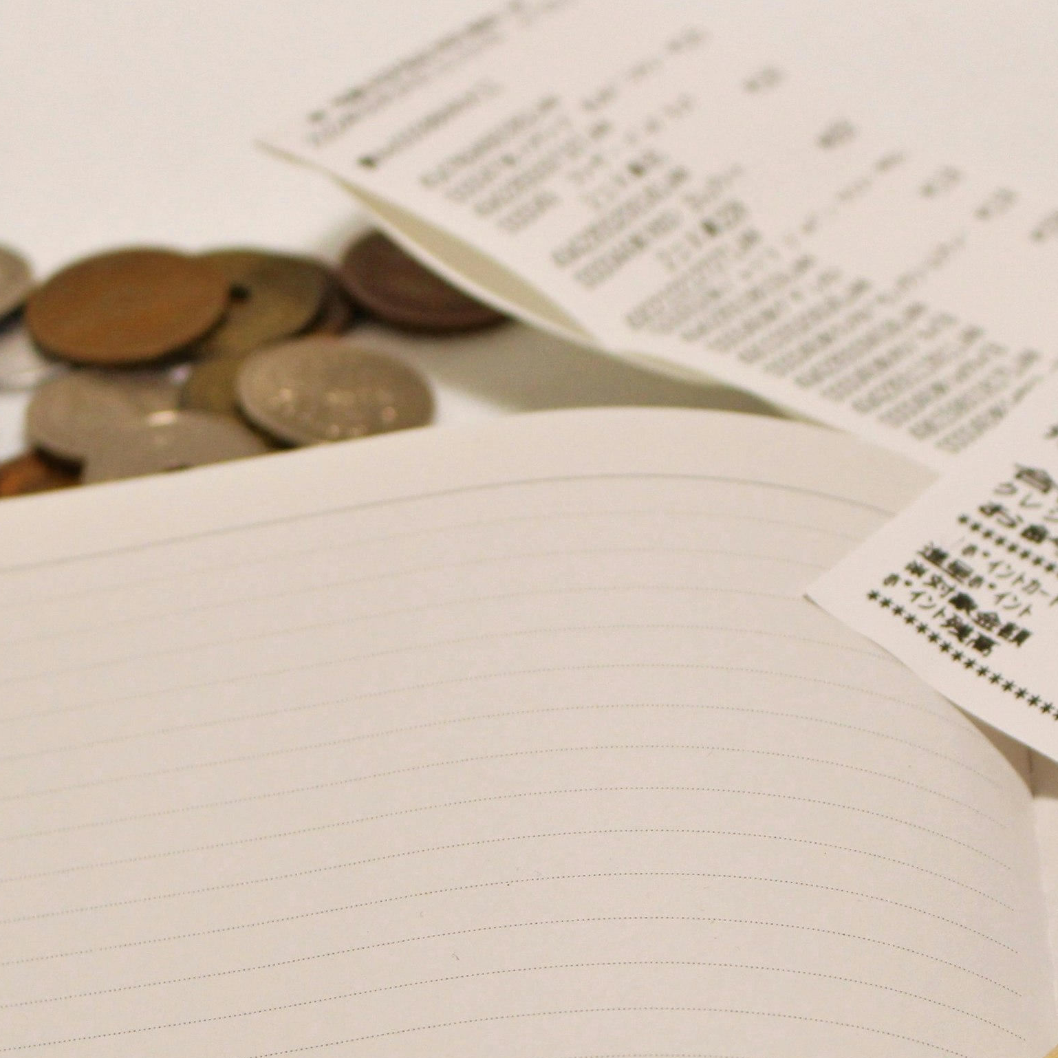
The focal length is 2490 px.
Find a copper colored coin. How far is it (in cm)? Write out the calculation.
Location: (126, 307)
Endpoints: (29, 322), (227, 291)
Apparent span = √((227 - 29)² + (322 - 291)²) = 200 px
True span ≈ 2.4 cm
Distance = focal length · true span / apparent span = 2490 · 2.4 / 200 = 29.9 cm
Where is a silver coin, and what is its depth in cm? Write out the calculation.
Location: (329, 391)
Endpoints: (240, 386), (430, 397)
Apparent span = √((430 - 240)² + (397 - 386)²) = 190 px
True span ≈ 2.2 cm
Distance = focal length · true span / apparent span = 2490 · 2.2 / 190 = 28.8 cm
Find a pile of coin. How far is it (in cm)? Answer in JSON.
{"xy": [113, 365], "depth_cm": 29.2}
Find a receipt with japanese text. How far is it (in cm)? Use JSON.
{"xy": [726, 214], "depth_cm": 29.2}
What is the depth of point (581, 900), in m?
0.213
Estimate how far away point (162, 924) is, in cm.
22.1
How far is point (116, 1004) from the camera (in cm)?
21.6
